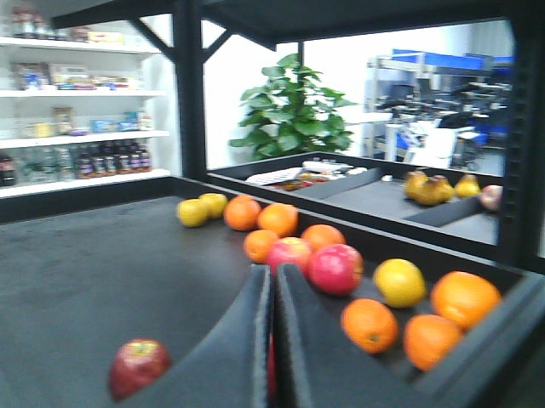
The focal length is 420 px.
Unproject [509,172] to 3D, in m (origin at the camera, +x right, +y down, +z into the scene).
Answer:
(0.406, -0.033, 0.718)

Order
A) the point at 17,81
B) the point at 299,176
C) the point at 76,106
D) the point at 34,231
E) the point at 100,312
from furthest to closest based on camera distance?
the point at 76,106 → the point at 17,81 → the point at 299,176 → the point at 34,231 → the point at 100,312

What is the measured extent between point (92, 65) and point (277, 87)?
129.1 cm

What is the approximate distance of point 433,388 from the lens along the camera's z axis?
43.2 centimetres

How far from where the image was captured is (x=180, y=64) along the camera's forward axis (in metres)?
1.362

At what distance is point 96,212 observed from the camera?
4.116 feet

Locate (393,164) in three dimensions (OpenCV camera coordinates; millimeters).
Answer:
(500, -109, 1702)

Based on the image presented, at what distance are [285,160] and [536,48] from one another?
122.7cm

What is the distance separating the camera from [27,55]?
8.794 feet

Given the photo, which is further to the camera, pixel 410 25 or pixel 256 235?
pixel 410 25

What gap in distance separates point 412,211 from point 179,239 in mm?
701

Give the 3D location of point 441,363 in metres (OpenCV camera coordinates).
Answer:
(0.190, 0.191, 0.470)

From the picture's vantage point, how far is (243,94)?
2990 millimetres

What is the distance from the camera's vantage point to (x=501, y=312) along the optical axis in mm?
584

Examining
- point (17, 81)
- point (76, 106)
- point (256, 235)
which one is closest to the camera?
point (256, 235)

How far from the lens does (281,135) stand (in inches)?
110.02

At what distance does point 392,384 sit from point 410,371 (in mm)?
558

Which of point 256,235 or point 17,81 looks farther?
point 17,81

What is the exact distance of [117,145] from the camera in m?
3.003

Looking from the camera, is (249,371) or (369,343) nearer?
(249,371)

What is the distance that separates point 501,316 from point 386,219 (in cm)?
43.3

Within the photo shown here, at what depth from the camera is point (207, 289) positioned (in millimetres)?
778

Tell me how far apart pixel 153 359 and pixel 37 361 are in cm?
21.7
